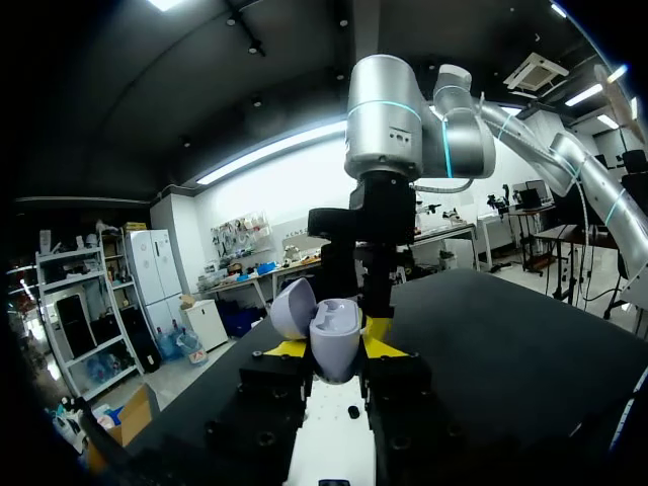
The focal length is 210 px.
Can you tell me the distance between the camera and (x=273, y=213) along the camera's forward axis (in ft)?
10.539

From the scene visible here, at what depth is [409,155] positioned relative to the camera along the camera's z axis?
200 millimetres

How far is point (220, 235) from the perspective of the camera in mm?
3327

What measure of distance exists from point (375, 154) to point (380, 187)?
36 mm

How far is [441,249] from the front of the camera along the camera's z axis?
2907 millimetres

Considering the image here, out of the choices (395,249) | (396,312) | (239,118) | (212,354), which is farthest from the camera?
(239,118)

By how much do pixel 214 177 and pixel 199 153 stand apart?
0.637 metres

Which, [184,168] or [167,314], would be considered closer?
[167,314]

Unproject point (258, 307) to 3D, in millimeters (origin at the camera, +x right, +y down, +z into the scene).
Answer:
(-1239, 809, 3073)

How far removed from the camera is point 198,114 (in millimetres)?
2127

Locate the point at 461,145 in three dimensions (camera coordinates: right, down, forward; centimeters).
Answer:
(15.7, -14.1, 21.6)

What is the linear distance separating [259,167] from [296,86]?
1481 mm

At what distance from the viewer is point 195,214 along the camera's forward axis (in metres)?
3.363

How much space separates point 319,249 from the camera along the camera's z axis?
3.116 m

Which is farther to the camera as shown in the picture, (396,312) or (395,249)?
(396,312)

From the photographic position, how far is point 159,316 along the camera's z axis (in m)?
2.147

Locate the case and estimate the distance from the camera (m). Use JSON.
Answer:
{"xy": [334, 340], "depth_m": 0.081}

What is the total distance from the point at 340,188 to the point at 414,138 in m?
2.999
